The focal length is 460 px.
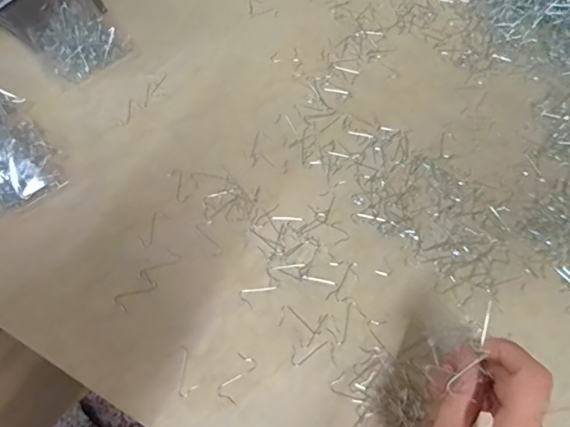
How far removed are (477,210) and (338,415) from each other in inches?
8.75

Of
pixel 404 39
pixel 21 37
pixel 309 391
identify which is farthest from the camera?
pixel 404 39

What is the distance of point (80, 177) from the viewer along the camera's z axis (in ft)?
1.370

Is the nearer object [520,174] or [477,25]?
[520,174]

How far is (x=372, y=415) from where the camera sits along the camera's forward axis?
1.197 feet

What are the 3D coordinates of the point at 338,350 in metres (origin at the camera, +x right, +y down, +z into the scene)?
(0.041, 0.106, 0.380)

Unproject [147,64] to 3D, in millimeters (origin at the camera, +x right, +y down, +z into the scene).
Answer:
(-149, -161, 475)

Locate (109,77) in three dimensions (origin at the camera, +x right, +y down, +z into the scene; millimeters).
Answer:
(-187, -144, 465)

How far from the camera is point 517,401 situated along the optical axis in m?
0.269

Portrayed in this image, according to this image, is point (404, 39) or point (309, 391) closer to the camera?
point (309, 391)

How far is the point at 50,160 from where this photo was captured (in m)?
0.415

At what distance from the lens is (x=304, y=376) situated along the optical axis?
1.216 feet

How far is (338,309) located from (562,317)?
18.8 centimetres

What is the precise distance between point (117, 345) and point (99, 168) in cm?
16.3

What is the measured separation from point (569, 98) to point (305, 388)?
0.411m

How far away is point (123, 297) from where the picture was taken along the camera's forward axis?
376mm

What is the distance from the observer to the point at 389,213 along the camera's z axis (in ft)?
1.419

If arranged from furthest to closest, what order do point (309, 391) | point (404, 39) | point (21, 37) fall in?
point (404, 39), point (21, 37), point (309, 391)

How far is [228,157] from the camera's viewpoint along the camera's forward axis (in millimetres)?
439

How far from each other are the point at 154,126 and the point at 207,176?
0.080 metres

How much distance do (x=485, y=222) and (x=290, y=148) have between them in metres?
0.192

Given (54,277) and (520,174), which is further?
(520,174)

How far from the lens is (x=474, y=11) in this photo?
555mm
